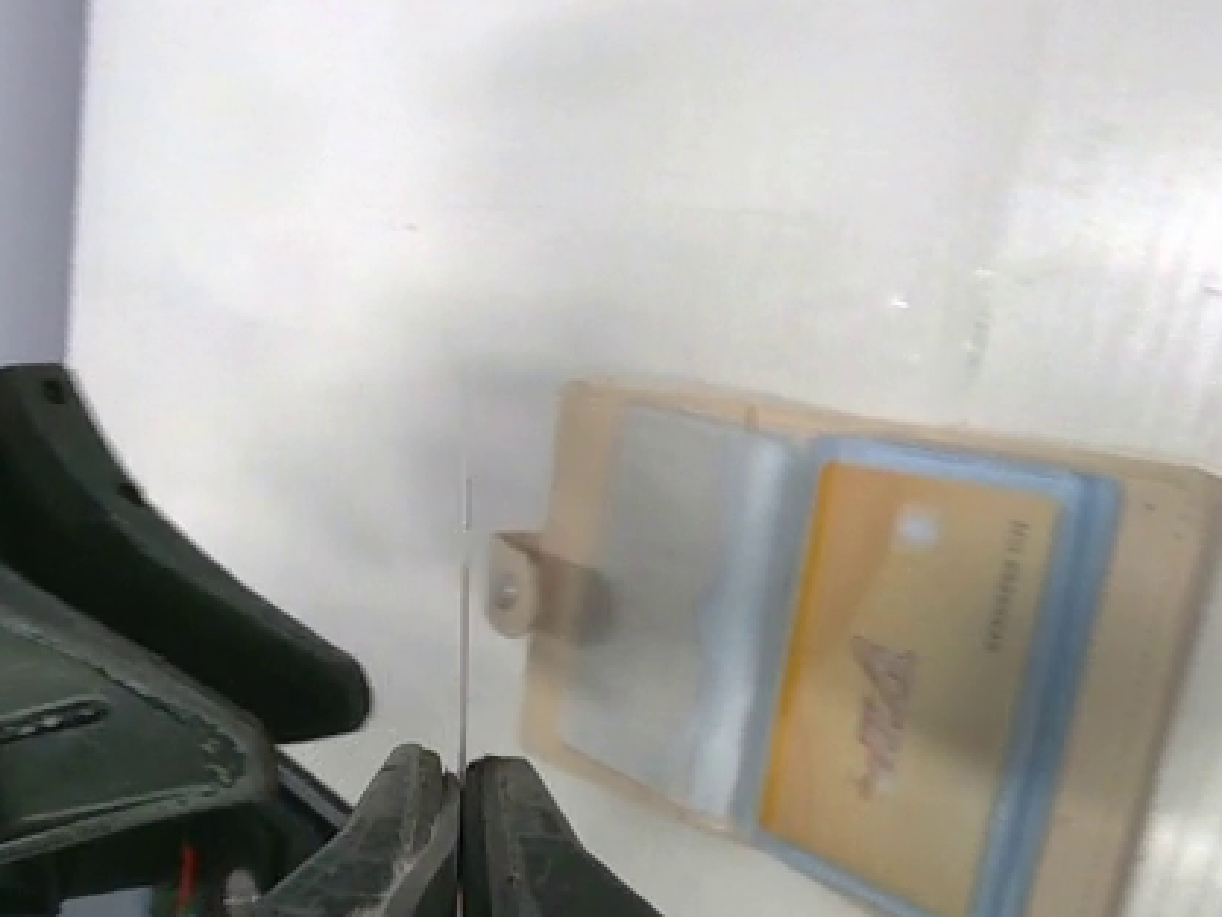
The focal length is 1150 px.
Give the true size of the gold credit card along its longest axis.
roughly 86 mm
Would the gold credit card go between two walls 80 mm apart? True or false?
true
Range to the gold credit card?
roughly 232 mm
